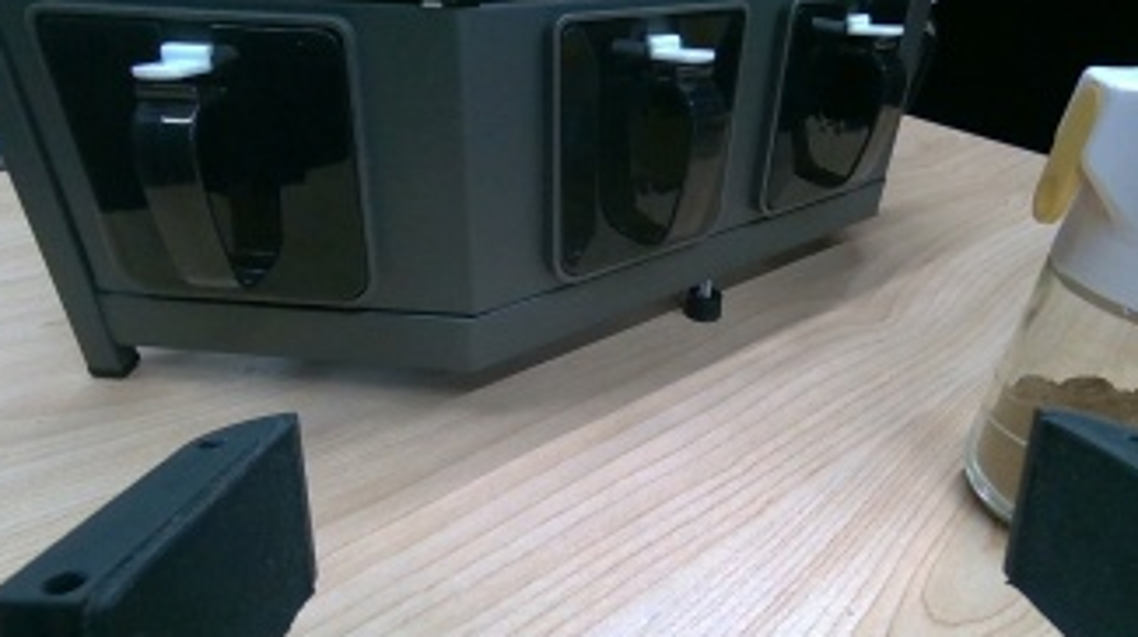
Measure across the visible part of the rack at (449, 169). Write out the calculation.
Physical span: about 36.7 cm
Edges: (12, 176), (887, 176)
Span in pixels = 887 - 12 = 875 px
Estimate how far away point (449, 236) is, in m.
0.235
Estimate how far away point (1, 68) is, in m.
0.212
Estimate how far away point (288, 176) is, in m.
0.221
